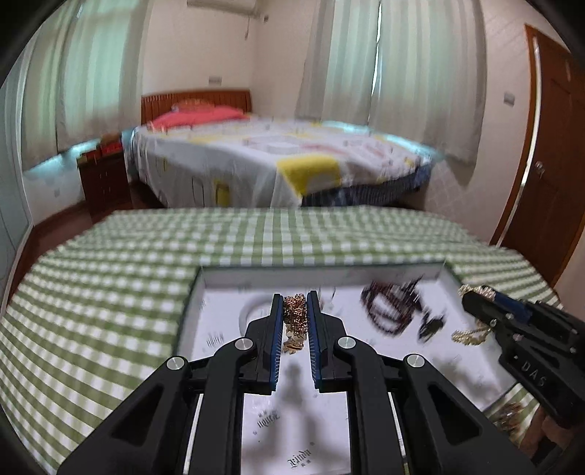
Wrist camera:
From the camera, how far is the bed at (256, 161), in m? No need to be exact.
Looks like 0.51 m.
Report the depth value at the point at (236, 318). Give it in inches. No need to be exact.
The camera is 9 in from the point at (236, 318).
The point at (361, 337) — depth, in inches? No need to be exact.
The depth is 8 in.
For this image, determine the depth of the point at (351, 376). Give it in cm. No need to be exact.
Maybe 6 cm.
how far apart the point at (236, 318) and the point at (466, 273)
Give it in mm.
It's about 375 mm.
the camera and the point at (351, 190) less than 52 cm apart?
Nope.
